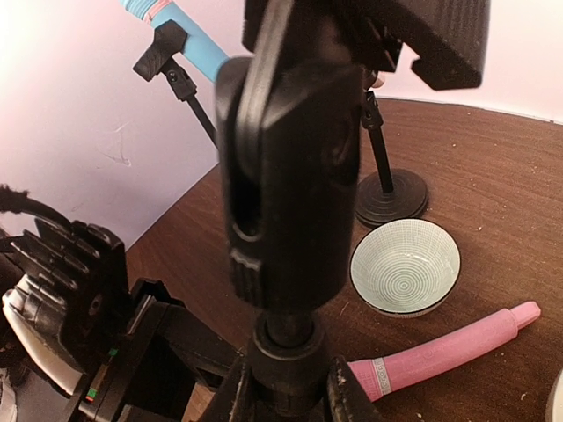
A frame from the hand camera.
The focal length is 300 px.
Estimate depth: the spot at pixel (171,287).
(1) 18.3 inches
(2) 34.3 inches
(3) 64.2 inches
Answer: 1
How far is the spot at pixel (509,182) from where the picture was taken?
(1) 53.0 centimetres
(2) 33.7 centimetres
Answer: 2
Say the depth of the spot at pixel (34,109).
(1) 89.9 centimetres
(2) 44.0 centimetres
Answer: 2
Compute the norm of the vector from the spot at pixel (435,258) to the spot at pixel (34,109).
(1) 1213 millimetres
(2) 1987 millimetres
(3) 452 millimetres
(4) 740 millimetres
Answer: 4
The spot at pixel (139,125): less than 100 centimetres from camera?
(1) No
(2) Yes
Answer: 2
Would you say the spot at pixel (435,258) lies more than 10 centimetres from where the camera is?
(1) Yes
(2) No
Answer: 1
